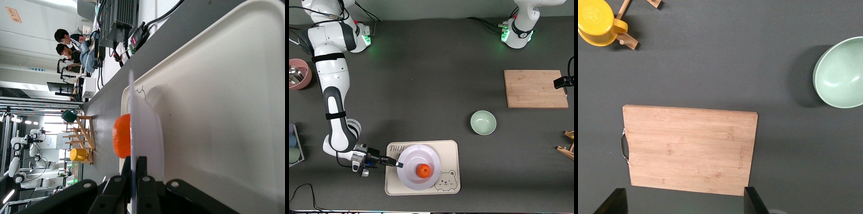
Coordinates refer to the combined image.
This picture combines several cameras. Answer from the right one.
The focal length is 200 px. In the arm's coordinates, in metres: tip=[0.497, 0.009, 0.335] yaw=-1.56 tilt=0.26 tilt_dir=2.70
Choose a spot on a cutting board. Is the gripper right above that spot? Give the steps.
Cutting board: pixel (689, 149)
Where the gripper would land: (710, 104)
Error right in the image ≈ -0.054 m
Error up in the image ≈ -0.114 m
Image right, in the arm's axes = (cos(yaw), sin(yaw)) = (cos(-1.56), sin(-1.56)) = (0.011, -1.000)
Image up, in the arm's axes = (-sin(yaw), cos(yaw)) = (1.000, 0.011)
Move = error right × image right + error up × image up = -0.054 × (0.011, -1.000) + (-0.114) × (1.000, 0.011) = (-0.115, 0.053) m
New position = tip + move = (0.497, 0.009) + (-0.115, 0.053) = (0.382, 0.062) m
Distance to move = √((-0.115)² + 0.053²) = 0.127 m
Lined up (within 0.02 m)? 0.127 ≥ 0.02, so no
